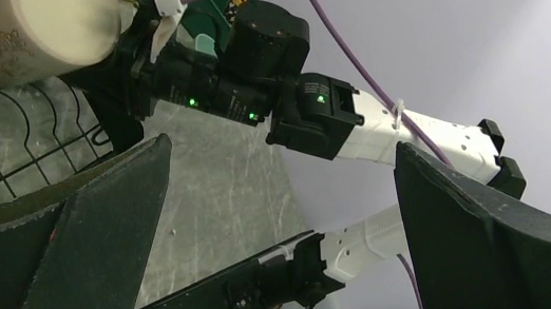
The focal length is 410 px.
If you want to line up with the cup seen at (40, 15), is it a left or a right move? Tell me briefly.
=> Left for the cup seen at (40, 15).
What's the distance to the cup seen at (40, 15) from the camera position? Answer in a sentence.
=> Its depth is about 12.8 inches.
